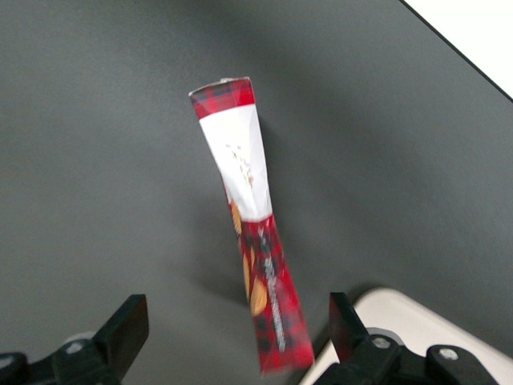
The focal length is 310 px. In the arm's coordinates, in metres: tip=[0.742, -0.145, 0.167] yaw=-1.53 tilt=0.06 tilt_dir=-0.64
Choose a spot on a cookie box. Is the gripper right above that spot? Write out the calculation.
Cookie box: at (252, 233)
Going straight down, the gripper lands at: (238, 255)
Error right in the picture ≈ 0.010 m
Error up in the picture ≈ 0.022 m
Picture right, in the arm's axes = (cos(yaw), sin(yaw)) = (cos(-1.53), sin(-1.53)) = (0.041, -0.999)
Picture up, in the arm's axes = (-sin(yaw), cos(yaw)) = (0.999, 0.041)
Move = error right × picture right + error up × picture up = 0.010 × (0.041, -0.999) + 0.022 × (0.999, 0.041) = (0.022, -0.009) m
New position = tip + move = (0.742, -0.145) + (0.022, -0.009) = (0.764, -0.154) m
Length of the move = √(0.022² + (-0.009)²) = 0.024 m
Lined up (within 0.02 m)? 0.024 ≥ 0.02, so no
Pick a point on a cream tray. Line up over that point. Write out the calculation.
Cream tray: at (412, 322)
Going straight down, the gripper lands at: (238, 255)
Error right in the picture ≈ 0.184 m
Error up in the picture ≈ -0.105 m
Picture right, in the arm's axes = (cos(yaw), sin(yaw)) = (cos(-1.53), sin(-1.53)) = (0.041, -0.999)
Picture up, in the arm's axes = (-sin(yaw), cos(yaw)) = (0.999, 0.041)
Move = error right × picture right + error up × picture up = 0.184 × (0.041, -0.999) + (-0.105) × (0.999, 0.041) = (-0.097, -0.188) m
New position = tip + move = (0.742, -0.145) + (-0.097, -0.188) = (0.645, -0.333) m
Length of the move = √((-0.097)² + (-0.188)²) = 0.212 m
Already lined up (within 0.02 m)? 0.212 ≥ 0.02, so no
